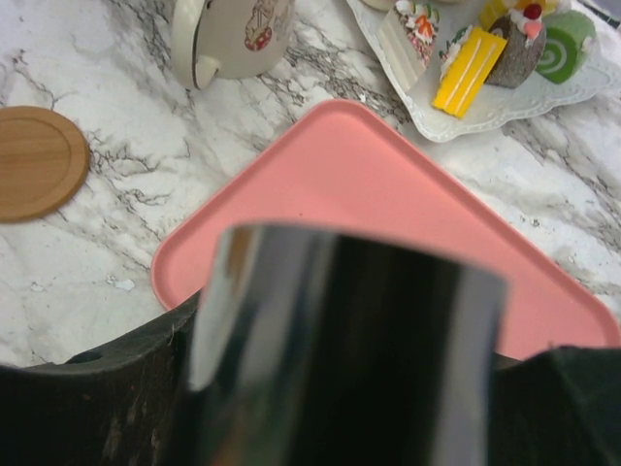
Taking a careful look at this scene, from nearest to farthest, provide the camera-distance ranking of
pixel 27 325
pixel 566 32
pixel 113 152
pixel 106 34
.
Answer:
pixel 27 325, pixel 113 152, pixel 106 34, pixel 566 32

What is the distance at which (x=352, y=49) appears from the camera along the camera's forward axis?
354 mm

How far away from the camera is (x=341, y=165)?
309 mm

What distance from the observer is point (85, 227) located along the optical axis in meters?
0.263

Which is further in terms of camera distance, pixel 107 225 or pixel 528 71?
pixel 528 71

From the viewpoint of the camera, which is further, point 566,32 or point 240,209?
point 566,32

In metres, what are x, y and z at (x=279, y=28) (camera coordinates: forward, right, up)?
(0.294, -0.026, 0.161)

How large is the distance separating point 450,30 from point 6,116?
1.281 feet

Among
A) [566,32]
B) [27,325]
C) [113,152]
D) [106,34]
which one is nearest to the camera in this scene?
[27,325]

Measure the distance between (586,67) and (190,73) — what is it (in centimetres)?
38.8

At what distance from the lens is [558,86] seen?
1.227ft

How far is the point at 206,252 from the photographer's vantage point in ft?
0.880

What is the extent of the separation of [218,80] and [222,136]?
0.181 ft

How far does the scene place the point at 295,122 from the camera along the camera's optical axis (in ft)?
1.043

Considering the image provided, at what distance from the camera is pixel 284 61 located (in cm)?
33.7

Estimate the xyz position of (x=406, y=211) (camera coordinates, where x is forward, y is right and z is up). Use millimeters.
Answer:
(305, 74, 20)

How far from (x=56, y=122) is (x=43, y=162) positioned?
0.033m

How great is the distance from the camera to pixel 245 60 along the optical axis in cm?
30.3

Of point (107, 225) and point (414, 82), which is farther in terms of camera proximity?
point (414, 82)

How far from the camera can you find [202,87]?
11.21 inches

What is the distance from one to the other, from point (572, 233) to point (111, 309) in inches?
14.66

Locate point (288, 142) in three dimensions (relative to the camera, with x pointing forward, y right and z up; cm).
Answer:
(30.6, -2.0, 7.5)

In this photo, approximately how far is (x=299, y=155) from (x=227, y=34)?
0.102m
